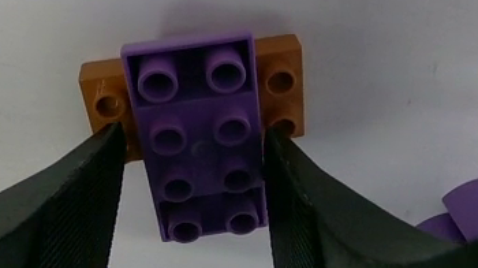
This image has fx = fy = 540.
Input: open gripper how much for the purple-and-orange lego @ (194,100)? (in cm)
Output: 3.2
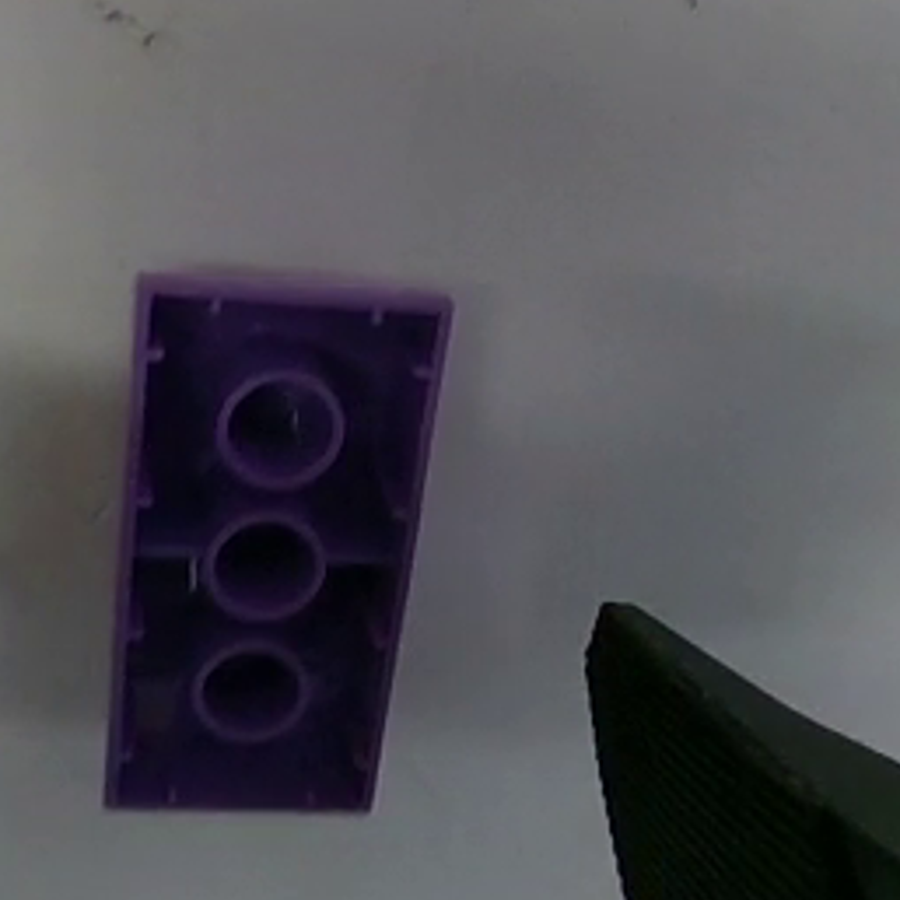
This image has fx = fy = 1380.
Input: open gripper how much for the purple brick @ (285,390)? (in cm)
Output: 3.2
